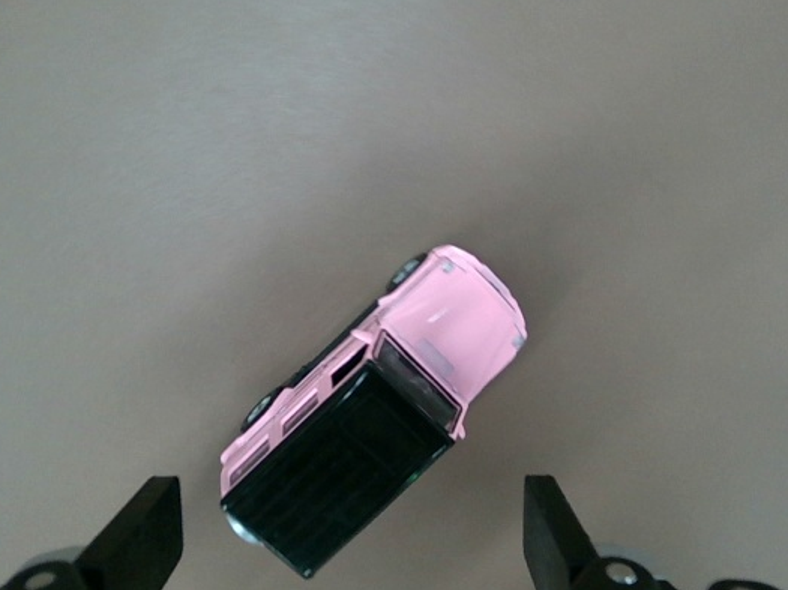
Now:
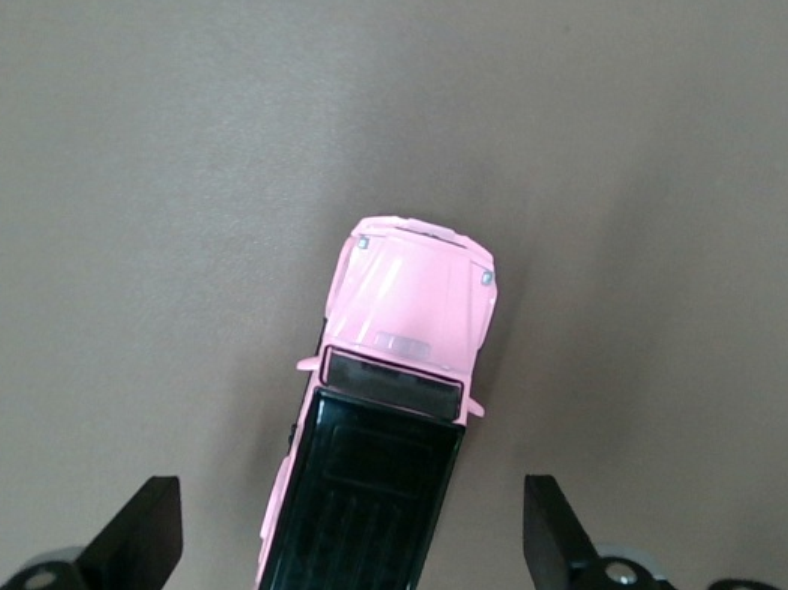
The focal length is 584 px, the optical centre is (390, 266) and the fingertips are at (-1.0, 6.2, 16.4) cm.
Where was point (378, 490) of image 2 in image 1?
[371, 455]
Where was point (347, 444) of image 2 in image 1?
[368, 410]
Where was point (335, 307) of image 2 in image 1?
[401, 301]
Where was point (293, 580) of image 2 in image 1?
[272, 488]
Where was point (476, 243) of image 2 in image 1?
[520, 310]
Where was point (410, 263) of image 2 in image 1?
[472, 302]
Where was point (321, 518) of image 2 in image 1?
[319, 455]
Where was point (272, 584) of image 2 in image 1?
[255, 483]
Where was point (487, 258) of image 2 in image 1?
[523, 325]
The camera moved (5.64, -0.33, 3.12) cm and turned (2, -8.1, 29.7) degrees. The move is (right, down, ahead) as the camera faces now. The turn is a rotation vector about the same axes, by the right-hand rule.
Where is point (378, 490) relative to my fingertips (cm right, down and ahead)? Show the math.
Match in image 1: (371, 455)
Lens distortion: small
With the camera's turn undone = (371, 455) rotated by (-2, 8.1, -29.7) degrees = (555, 443)
Disparity in x = 555 − 378 = 177 px
Pixels from centre = 555 − 390 = 165 px
Depth = (focal length × move right − pixels from centre × move ahead) ÷ disparity = (584 × 5.64 − 165 × 3.12) ÷ 177 = (3293.76 − 514.8) ÷ 177 = 2778.96 ÷ 177 = 15.7 cm
Right of the camera = (x − centre x) × depth ÷ focal length = (378 − 390) × 15.7 ÷ 584 = -0.3 cm
Down from the camera = (y − centre y) × depth ÷ focal length = (490 − 266) × 15.7 ÷ 584 = 6.0 cm
From the fingertips = (right, down, depth) − fingertips = (-0.3, 6.0, 15.7) − (-1.0, 6.2, 16.4) = (0.7, -0.2, -0.7) cm
If I closed now, would that point be between the fingertips? yes
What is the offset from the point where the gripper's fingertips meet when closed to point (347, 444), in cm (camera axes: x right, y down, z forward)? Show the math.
Match in image 1: (368, 410)
Lens distortion: small
With the camera's turn undone = (368, 410) rotated by (-2, 8.1, -29.7) degrees = (529, 404)
Disparity in x = 529 − 347 = 182 px
Pixels from centre = 529 − 390 = 139 px
Depth = (focal length × move right − pixels from centre × move ahead) ÷ disparity = (584 × 5.64 − 139 × 3.12) ÷ 182 = (3293.76 − 433.68) ÷ 182 = 2860.08 ÷ 182 = 15.7 cm
Right of the camera = (x − centre x) × depth ÷ focal length = (347 − 390) × 15.7 ÷ 584 = -1.2 cm
Down from the camera = (y − centre y) × depth ÷ focal length = (444 − 266) × 15.7 ÷ 584 = 4.8 cm
From the fingertips = (right, down, depth) − fingertips = (-1.2, 4.8, 15.7) − (-1.0, 6.2, 16.4) = (-0.2, -1.4, -0.7) cm
If I closed now, would that point be between the fingertips? maybe
